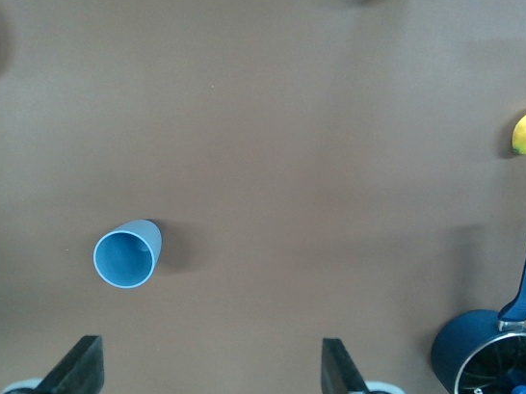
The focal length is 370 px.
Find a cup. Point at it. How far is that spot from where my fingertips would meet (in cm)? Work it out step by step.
Where the fingertips would meet: at (215, 347), depth ≈ 16.4 cm
Cup: at (125, 257), depth ≈ 53.7 cm
Ahead = object depth - fingertip depth = 53.7 - 16.4 = 37.3 cm
Right of the fingertips ≈ -15.4 cm
Down from the fingertips ≈ 0.7 cm
Total distance = √(ahead² + right² + down²) = √(37.3² + (-15.4)² + 0.7²) = 40.4 cm
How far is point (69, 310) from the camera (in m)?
0.601
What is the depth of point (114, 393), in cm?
63.4
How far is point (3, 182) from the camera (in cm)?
55.5
